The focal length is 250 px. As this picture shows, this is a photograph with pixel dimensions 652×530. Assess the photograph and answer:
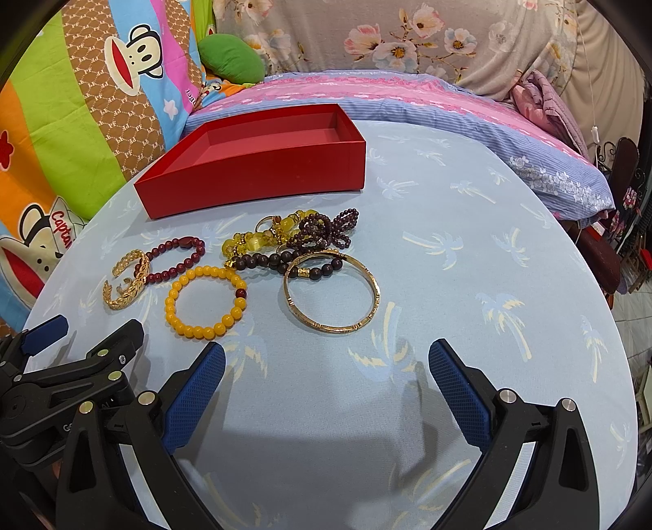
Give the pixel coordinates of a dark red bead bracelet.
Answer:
(191,261)

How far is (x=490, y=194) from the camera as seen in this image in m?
0.237

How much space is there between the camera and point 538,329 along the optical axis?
0.416 ft

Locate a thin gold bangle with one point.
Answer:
(342,326)

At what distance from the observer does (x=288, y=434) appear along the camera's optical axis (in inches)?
4.07

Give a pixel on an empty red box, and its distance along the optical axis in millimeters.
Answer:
(261,171), 210 millimeters

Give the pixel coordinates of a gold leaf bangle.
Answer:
(135, 285)

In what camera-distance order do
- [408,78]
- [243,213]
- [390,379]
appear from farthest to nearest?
1. [408,78]
2. [243,213]
3. [390,379]

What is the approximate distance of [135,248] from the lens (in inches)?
7.99

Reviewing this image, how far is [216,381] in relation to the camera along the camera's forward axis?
10.0 centimetres

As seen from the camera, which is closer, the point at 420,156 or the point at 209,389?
the point at 209,389

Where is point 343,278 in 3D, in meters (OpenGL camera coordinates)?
(0.011, -0.003, -0.167)

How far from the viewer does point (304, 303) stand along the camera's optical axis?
15.5 centimetres

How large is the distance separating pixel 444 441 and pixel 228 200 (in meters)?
0.258

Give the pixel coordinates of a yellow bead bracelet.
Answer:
[203,328]

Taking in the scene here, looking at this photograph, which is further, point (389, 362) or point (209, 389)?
point (389, 362)

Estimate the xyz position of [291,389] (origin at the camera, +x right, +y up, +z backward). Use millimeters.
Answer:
(-18, -59, -119)

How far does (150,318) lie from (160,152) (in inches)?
18.28

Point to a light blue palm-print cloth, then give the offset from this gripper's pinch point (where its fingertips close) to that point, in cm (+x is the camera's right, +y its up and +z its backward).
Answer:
[489, 244], offset (13.7, 6.2, -5.3)

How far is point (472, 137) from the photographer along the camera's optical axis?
42.9 centimetres

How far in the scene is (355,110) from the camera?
452mm

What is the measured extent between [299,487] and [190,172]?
0.827 feet

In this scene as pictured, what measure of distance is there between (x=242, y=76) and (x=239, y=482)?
1147 mm
